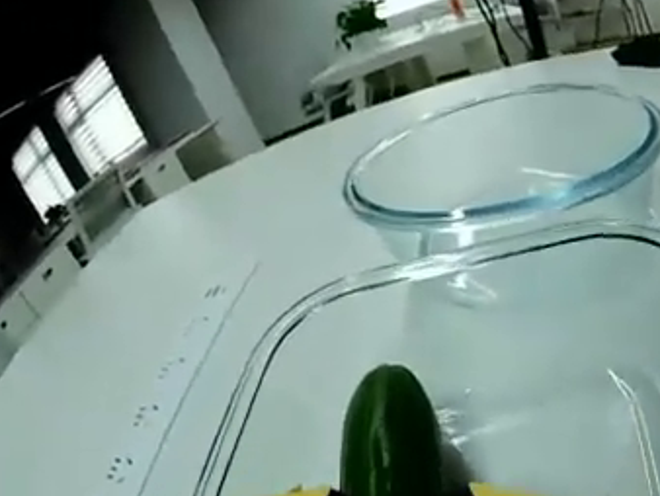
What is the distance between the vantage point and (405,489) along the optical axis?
0.088 metres

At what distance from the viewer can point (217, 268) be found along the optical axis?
39.7 centimetres

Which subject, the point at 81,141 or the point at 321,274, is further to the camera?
the point at 81,141

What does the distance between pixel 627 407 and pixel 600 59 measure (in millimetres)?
560

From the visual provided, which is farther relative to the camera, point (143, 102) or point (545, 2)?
point (143, 102)

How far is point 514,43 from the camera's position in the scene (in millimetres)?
2189

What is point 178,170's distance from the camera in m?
2.845

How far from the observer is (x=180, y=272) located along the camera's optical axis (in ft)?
1.464

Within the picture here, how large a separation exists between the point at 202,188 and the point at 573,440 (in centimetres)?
78.6

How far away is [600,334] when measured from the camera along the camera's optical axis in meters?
0.141

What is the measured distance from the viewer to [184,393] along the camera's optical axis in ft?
0.820

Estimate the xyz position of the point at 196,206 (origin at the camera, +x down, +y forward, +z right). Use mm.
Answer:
(-75, 688, -234)

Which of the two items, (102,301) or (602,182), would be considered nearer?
(602,182)

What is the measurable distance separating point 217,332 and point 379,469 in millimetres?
222

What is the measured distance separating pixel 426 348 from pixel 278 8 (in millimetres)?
4643

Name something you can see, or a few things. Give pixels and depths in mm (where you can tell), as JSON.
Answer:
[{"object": "dark green cucumber", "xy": [393, 455], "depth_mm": 96}, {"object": "round glass bowl", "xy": [508, 168]}]

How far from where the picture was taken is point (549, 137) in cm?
21.7

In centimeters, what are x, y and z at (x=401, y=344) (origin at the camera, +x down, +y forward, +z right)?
(4.7, 19.5, 3.4)
